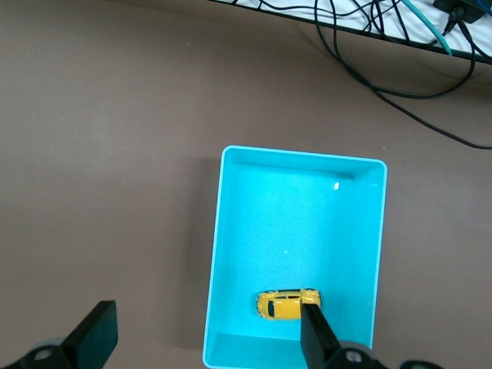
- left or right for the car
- right
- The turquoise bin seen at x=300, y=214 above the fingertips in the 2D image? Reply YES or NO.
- YES
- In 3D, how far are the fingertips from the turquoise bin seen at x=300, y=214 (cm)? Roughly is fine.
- 41 cm
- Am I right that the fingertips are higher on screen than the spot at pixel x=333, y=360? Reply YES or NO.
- YES
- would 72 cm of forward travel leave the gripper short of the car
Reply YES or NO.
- NO
